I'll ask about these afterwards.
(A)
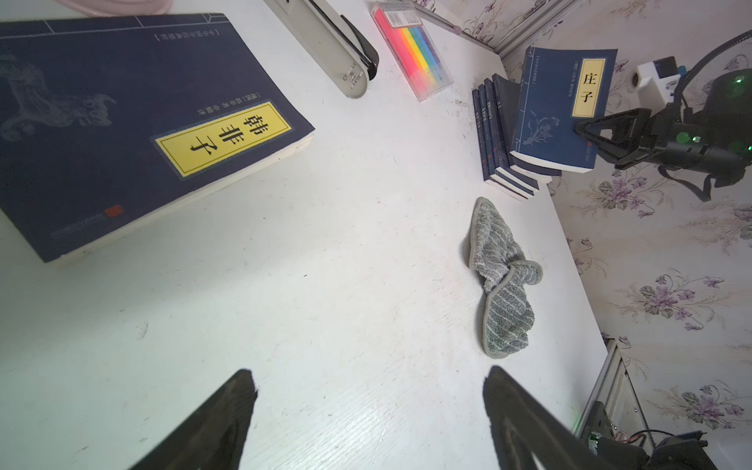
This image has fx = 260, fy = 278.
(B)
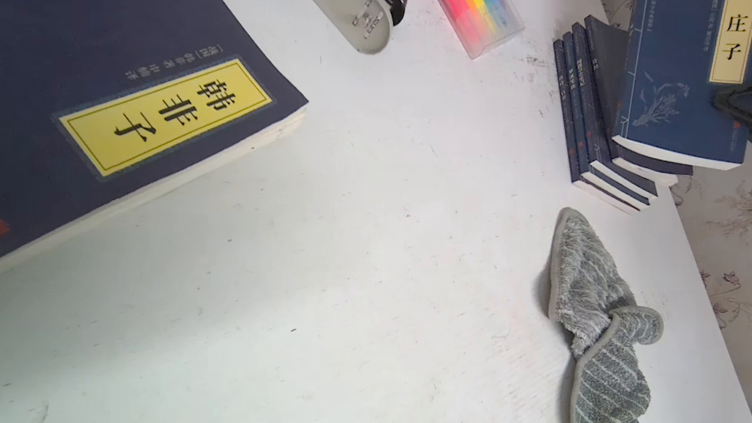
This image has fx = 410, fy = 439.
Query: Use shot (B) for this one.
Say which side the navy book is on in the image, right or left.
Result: right
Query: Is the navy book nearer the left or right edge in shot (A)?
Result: right
